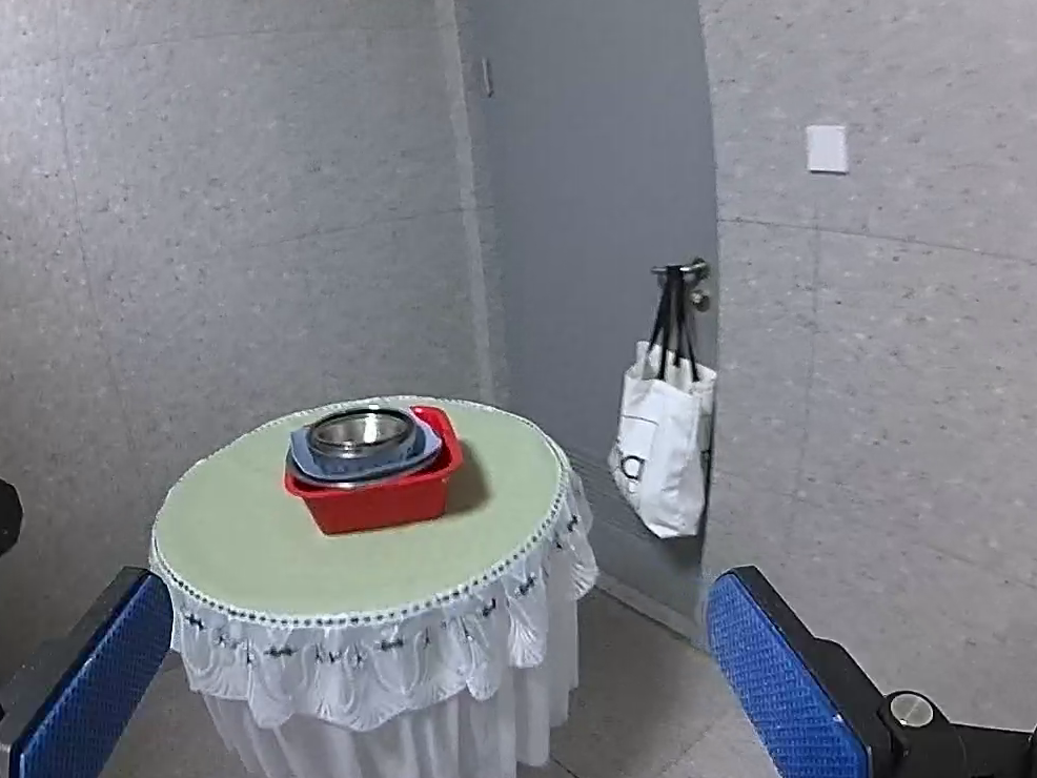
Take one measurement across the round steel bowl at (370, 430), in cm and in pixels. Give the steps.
Actual size ≈ 14.1 cm
Edges: (308, 436), (415, 430)
Size in the image = sqrt((415 - 308)^2 + (436 - 430)^2) = 107 px
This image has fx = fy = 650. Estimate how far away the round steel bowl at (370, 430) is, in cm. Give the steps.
Depth = focal length * actual size / size in the image = 650 * 14.1 / 107 = 85.7 cm
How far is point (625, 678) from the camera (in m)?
1.56
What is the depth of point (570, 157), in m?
1.60
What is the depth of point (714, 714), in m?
1.38
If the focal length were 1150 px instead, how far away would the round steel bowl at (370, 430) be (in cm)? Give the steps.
Depth = focal length * actual size / size in the image = 1150 * 14.1 / 107 = 151.5 cm
